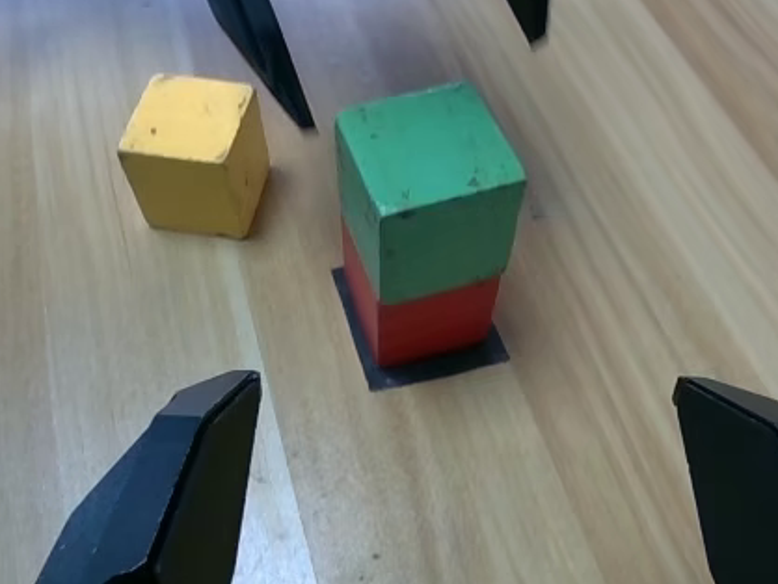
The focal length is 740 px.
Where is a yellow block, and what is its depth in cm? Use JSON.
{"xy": [190, 149], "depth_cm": 24.5}
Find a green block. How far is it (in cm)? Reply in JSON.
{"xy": [430, 177], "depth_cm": 18.5}
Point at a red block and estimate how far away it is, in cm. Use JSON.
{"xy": [443, 322], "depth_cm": 23.3}
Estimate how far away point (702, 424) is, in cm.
12.3
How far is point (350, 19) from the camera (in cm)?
34.4
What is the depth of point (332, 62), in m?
0.328
